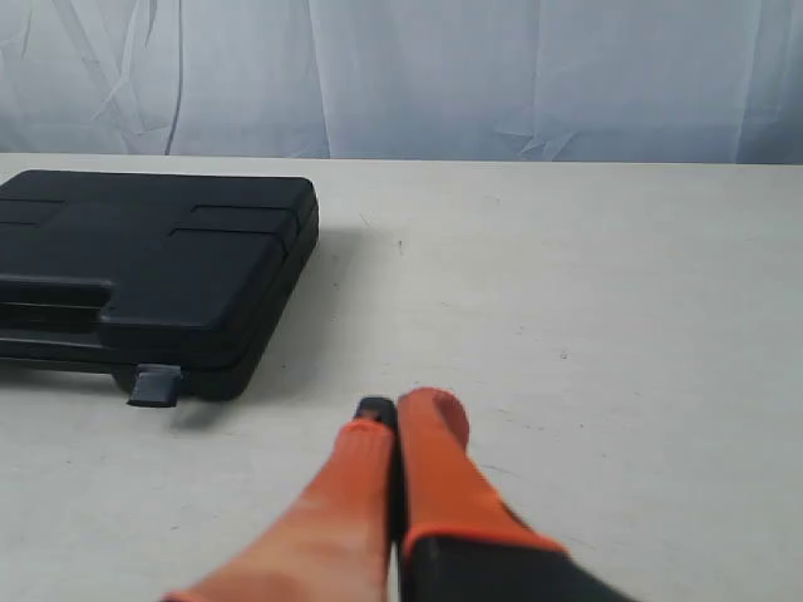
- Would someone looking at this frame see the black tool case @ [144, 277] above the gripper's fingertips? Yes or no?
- Yes
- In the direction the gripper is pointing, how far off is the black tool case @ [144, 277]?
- 27.9 centimetres
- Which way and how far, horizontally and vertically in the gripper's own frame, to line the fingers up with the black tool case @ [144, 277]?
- 16.2 centimetres to the left and 7.1 centimetres down
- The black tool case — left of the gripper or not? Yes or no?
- Yes
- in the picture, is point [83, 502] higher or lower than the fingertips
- Lower
